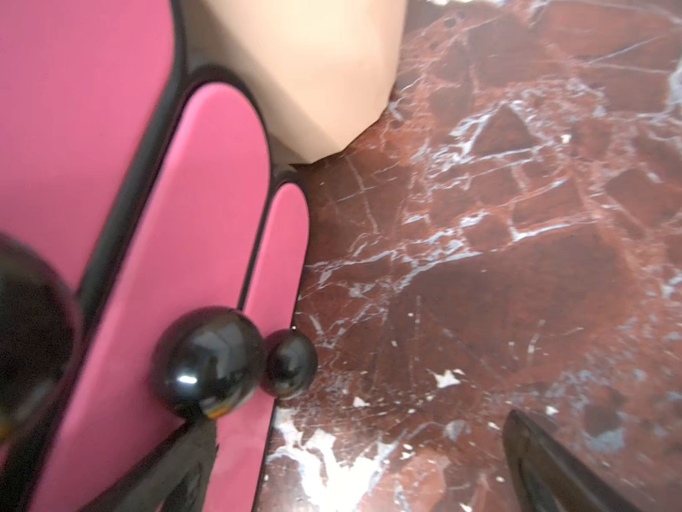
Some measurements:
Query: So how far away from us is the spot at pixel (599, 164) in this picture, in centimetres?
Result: approximately 17.2 cm
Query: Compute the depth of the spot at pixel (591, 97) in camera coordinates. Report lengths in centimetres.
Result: approximately 18.8 cm
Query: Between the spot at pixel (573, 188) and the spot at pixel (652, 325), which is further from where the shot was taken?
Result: the spot at pixel (573, 188)
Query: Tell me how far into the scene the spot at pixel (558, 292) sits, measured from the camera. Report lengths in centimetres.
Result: approximately 15.6 cm
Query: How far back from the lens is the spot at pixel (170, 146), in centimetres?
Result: approximately 8.4 cm
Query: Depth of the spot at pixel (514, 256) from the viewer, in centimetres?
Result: approximately 16.7 cm
